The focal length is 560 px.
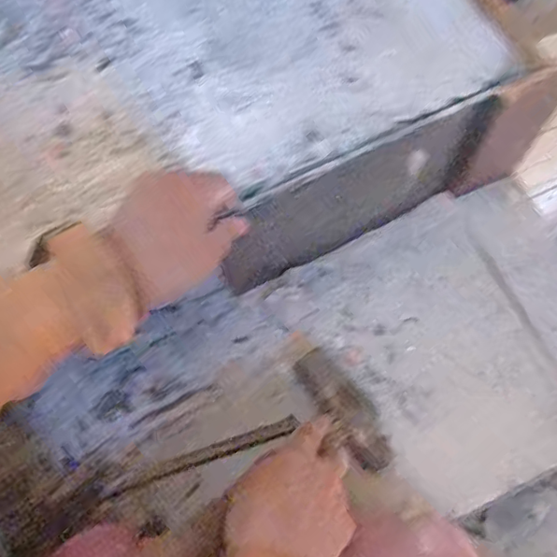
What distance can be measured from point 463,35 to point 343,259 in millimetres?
236

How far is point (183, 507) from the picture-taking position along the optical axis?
508 millimetres

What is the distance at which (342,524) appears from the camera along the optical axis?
1.233 feet

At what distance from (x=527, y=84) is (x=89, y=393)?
1.570ft

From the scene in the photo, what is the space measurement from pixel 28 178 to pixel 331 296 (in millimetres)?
302

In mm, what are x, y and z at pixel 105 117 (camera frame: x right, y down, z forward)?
(-142, -132, 456)

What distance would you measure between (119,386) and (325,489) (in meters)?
0.26

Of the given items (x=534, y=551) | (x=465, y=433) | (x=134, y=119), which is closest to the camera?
(x=134, y=119)

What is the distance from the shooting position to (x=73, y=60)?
1.558ft

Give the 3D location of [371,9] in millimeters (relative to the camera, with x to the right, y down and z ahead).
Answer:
(82, -236, 490)

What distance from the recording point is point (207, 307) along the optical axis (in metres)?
0.57

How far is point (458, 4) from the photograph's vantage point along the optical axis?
0.49 meters

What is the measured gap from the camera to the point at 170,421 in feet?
1.78

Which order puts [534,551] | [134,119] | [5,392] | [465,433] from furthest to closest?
1. [534,551]
2. [465,433]
3. [134,119]
4. [5,392]

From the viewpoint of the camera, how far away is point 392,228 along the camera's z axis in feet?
1.97

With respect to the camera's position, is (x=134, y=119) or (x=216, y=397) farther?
(x=216, y=397)

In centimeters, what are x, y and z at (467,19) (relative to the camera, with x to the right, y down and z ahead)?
(16.3, -22.4, 48.1)

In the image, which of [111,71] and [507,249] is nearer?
[111,71]

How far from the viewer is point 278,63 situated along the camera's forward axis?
47.6 cm

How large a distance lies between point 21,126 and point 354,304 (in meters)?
0.35

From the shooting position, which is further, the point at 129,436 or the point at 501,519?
the point at 501,519

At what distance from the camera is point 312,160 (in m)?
0.44

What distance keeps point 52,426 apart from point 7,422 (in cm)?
4.2
